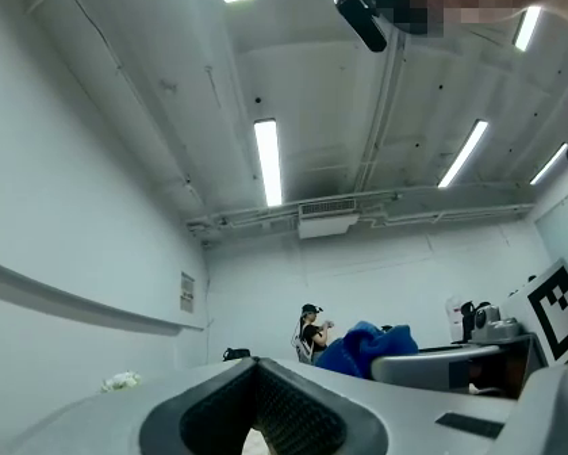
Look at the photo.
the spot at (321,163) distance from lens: 3.1 metres.
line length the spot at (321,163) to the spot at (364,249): 1.7 metres.
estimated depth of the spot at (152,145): 1.9 metres.
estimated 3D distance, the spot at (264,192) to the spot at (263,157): 1.0 metres.
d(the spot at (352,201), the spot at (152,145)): 2.8 metres.
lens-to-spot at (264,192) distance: 3.0 metres.
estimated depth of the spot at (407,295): 3.2 metres.
